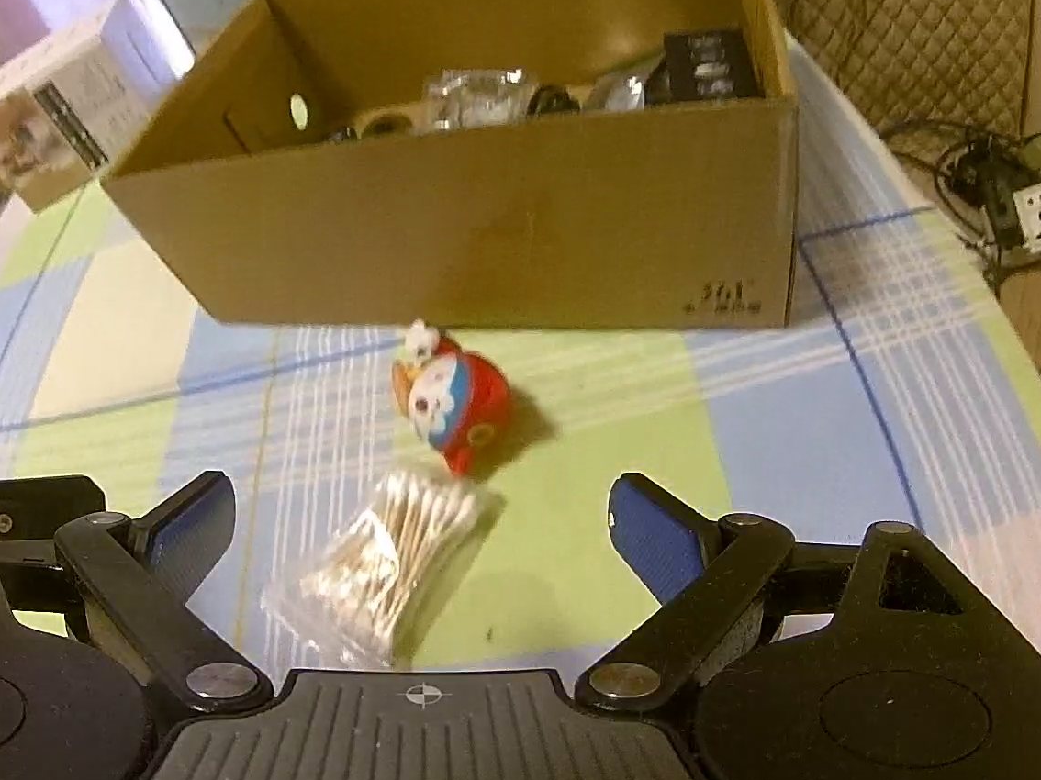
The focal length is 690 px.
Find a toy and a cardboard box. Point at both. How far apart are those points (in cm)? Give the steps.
Toy: at (452, 394), depth ≈ 28.2 cm
Cardboard box: at (661, 216), depth ≈ 25.4 cm
Gap in the image plane ≈ 10.7 cm
Depth gap = 28.2 − 25.4 = 2.8 cm
Total distance = √(gap in the image plane² + depth gap²) = √(10.7² + 2.8²) = 11.1 cm
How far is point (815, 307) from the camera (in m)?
0.290
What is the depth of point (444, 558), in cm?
27.3
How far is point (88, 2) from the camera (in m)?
1.389
